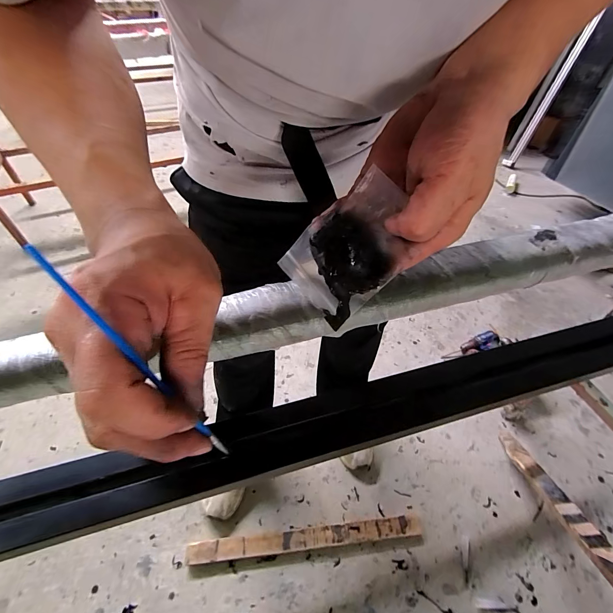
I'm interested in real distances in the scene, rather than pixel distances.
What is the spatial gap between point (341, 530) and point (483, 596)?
34.8 cm

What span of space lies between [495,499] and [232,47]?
1.133 m

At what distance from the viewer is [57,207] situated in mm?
1881

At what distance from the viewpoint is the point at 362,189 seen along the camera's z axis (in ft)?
0.763

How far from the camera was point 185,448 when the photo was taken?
0.159 m

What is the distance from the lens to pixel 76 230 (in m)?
1.730

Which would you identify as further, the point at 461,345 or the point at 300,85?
the point at 461,345

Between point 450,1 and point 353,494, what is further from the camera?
point 353,494

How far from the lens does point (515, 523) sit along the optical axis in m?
0.841

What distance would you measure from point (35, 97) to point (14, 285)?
164.5 centimetres

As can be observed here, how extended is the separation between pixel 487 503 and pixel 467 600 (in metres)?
0.233

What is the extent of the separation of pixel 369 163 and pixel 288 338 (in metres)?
0.173

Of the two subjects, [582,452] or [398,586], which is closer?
[398,586]

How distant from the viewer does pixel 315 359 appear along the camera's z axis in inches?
45.70

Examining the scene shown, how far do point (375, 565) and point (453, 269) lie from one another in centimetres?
80.9

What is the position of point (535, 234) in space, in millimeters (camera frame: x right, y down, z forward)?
(286, -91, 401)

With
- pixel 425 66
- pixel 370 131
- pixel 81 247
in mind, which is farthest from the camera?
pixel 81 247

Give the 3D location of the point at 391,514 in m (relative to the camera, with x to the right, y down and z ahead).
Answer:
(0.224, 0.548, 0.835)

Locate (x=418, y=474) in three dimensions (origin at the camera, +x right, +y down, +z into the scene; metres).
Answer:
(0.326, 0.488, 0.919)

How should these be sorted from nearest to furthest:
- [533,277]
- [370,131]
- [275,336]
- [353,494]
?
[275,336] → [370,131] → [533,277] → [353,494]

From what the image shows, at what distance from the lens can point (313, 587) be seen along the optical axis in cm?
74.7

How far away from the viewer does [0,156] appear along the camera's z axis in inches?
62.49

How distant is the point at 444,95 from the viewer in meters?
0.201
